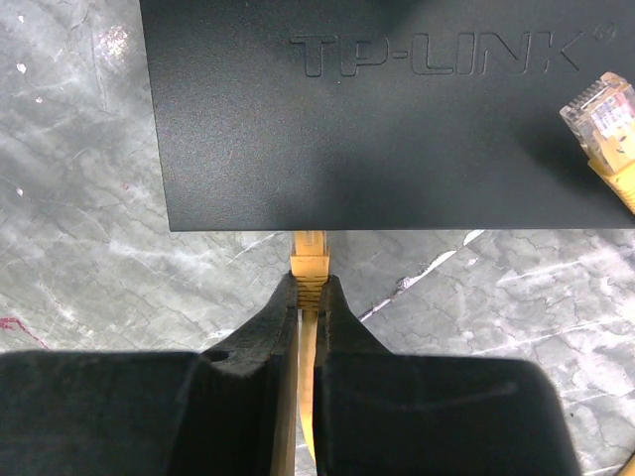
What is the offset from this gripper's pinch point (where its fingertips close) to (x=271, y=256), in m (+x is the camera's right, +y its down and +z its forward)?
(-0.015, -0.011, 0.001)

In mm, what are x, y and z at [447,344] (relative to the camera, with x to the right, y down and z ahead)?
(50, 44, 158)

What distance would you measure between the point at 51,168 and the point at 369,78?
121 millimetres

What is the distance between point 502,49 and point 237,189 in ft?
0.268

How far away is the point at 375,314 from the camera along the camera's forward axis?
156mm

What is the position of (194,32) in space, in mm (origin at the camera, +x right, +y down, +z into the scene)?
(-35, -54, 103)

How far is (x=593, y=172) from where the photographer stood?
0.357 feet

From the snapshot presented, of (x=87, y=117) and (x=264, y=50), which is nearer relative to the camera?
(x=264, y=50)

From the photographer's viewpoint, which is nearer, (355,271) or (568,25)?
(568,25)

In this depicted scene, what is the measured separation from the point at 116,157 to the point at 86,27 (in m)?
0.043

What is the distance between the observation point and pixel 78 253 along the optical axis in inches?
6.00

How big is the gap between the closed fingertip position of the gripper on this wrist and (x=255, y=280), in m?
0.022

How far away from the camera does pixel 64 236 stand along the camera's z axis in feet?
0.494

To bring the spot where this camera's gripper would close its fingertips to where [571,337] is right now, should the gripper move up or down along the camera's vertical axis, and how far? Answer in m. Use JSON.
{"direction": "down", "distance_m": 0.022}

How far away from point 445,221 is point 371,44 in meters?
0.054

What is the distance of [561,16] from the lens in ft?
0.325

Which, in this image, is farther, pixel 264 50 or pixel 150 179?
pixel 150 179

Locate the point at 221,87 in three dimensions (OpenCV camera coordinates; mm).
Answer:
(-28, -41, 107)

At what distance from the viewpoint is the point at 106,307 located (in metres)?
0.159

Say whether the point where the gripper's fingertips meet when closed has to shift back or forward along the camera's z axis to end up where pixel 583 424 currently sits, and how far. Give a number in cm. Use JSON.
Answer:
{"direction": "forward", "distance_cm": 1.8}

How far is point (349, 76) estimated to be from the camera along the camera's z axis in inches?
4.13

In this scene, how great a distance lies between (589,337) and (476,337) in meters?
0.045

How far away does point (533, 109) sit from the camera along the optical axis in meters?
0.105

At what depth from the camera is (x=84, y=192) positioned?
145mm
